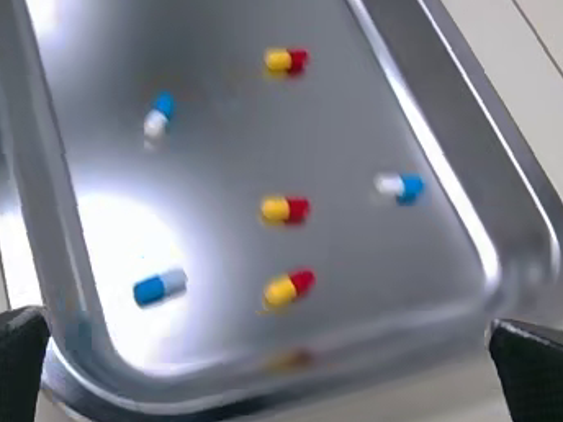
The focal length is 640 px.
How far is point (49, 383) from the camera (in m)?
0.186
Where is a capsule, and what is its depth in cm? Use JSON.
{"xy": [279, 210], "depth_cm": 24.7}
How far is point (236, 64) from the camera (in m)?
0.281
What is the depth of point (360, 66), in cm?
29.2
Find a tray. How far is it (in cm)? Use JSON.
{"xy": [100, 2], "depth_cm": 28.5}
